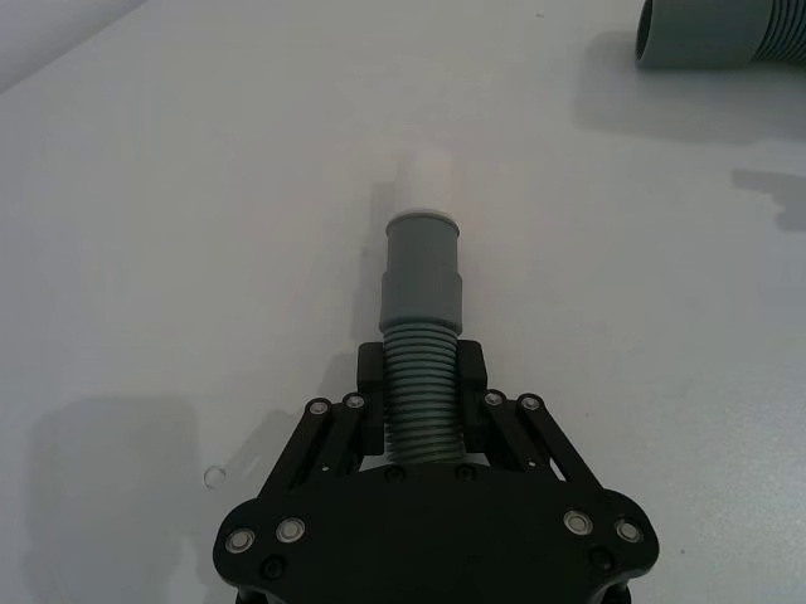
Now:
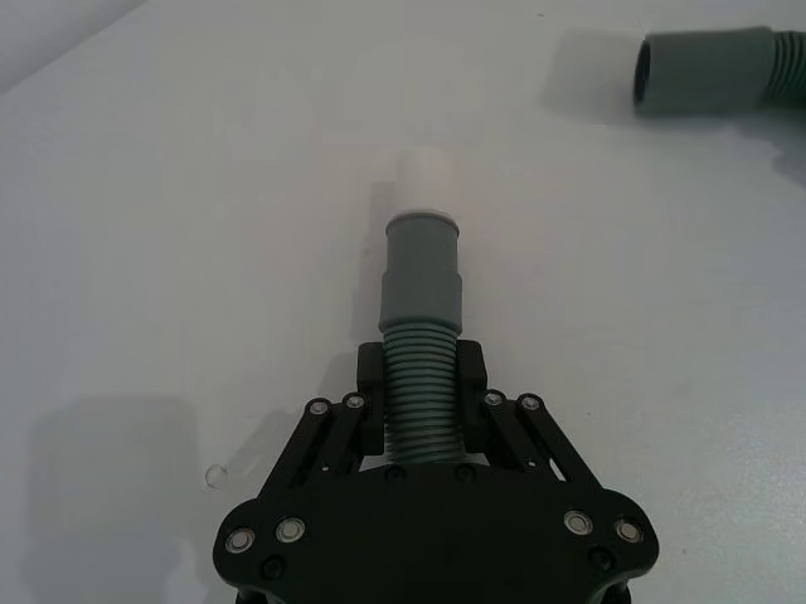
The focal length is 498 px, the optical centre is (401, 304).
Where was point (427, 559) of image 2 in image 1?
[428, 563]
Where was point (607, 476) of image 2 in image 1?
[607, 476]
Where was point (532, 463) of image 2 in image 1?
on the gripper
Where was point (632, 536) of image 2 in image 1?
on the gripper
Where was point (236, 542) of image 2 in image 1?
on the gripper
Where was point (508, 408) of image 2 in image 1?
on the gripper
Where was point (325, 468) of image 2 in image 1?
on the gripper
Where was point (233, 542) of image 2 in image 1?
on the gripper
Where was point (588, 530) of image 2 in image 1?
on the gripper
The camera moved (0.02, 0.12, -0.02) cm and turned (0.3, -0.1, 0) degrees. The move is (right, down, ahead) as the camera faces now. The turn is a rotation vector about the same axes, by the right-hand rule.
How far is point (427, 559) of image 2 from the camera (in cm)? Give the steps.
Match in image 1: (428, 563)
Lens distortion: small
With the camera's turn undone = (428, 563) rotated by (-0.3, 0.1, 0) degrees = (429, 566)
Parallax in y = 566 - 559 = 7 px, too small to triangulate
Depth ≈ 8.7 cm
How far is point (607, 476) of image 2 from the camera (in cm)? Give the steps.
Match in image 1: (607, 476)
Lens distortion: small
With the camera's turn undone = (607, 476) rotated by (-0.3, 0.1, 0) degrees = (608, 479)
Parallax in y = 479 - 476 = 3 px, too small to triangulate
Depth ≈ 14.3 cm
